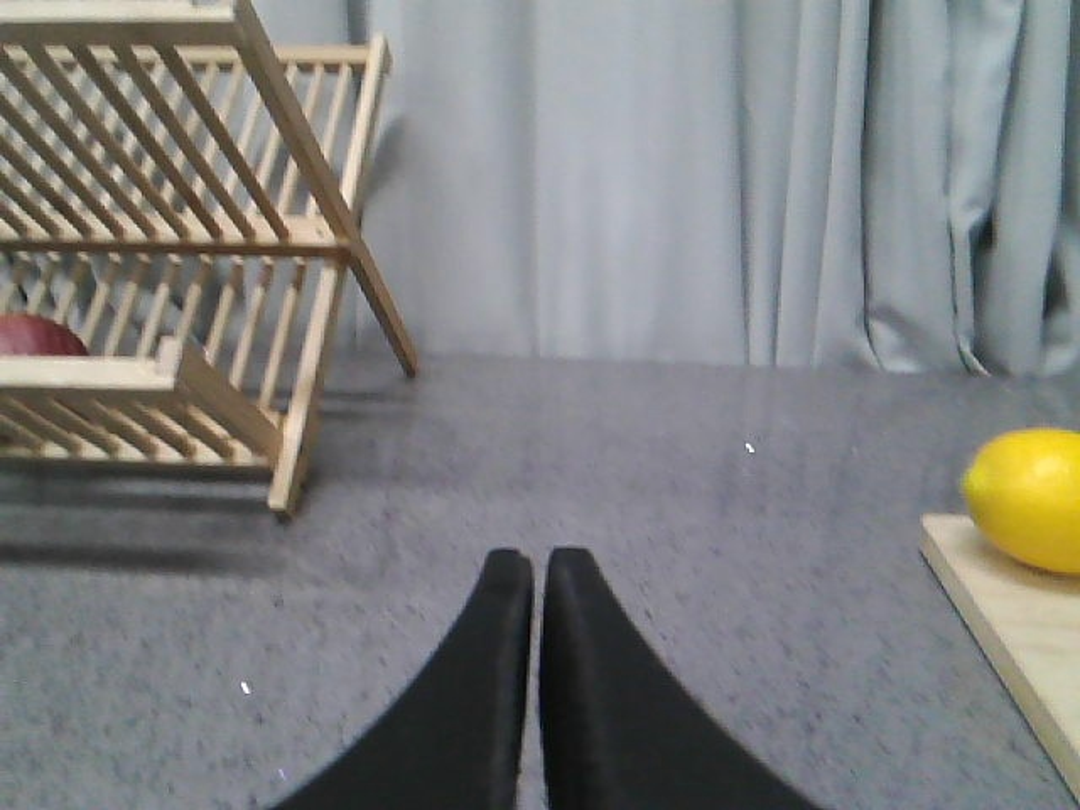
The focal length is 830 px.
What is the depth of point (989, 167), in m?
0.678
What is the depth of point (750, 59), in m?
0.720
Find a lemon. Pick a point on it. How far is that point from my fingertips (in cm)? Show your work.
Where the fingertips would meet: at (538, 607), depth ≈ 11.6 cm
Lemon: at (1021, 480), depth ≈ 37.2 cm
Ahead = object depth - fingertip depth = 37.2 - 11.6 = 25.6 cm
Right of the fingertips ≈ 21.3 cm
Down from the fingertips ≈ 1.5 cm
Straight-line distance = √(ahead² + right² + down²) = √(25.6² + 21.3² + 1.5²) = 33.3 cm
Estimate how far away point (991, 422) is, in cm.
63.5
